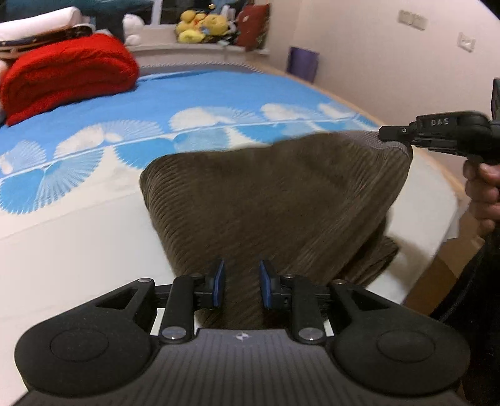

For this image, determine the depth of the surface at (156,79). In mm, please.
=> Close to 866mm.
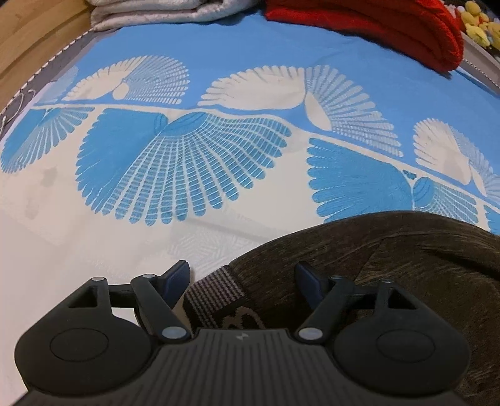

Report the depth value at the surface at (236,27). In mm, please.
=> 408mm or so.
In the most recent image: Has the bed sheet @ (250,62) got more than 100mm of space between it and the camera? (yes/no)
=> yes
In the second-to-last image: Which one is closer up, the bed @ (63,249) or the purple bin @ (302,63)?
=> Closer: the bed
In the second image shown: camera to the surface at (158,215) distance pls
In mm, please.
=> About 200mm.
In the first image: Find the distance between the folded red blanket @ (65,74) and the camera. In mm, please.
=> Maybe 507mm.
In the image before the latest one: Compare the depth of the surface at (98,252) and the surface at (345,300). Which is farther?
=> I think the surface at (98,252).
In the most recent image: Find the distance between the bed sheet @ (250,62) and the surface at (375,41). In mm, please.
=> They're about 397mm apart.
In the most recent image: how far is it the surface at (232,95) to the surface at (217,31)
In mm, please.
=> It comes to 275mm.
